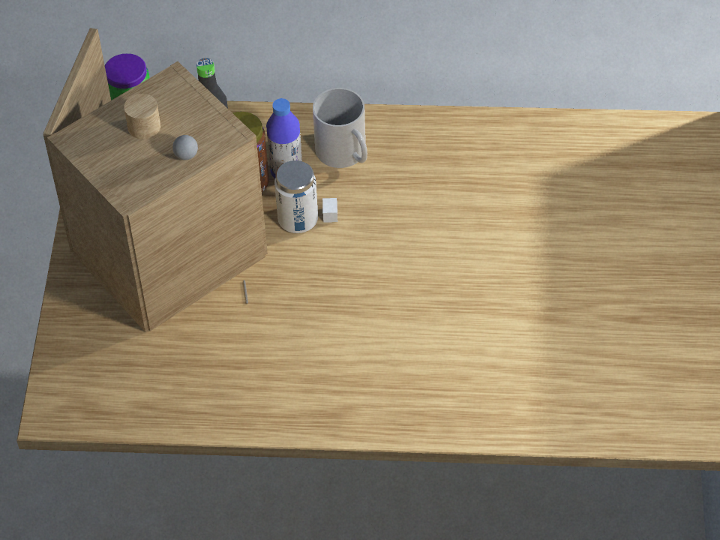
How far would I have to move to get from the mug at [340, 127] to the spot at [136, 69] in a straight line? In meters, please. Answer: 0.38 m
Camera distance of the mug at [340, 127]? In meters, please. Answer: 3.31 m
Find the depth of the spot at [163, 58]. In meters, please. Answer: 4.44 m
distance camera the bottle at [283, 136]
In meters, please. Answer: 3.29 m
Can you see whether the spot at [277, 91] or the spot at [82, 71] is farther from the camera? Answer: The spot at [277, 91]
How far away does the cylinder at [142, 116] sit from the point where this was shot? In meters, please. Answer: 3.00 m
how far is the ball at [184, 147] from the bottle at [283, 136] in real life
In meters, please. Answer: 0.34 m
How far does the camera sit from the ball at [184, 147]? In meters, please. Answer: 2.98 m
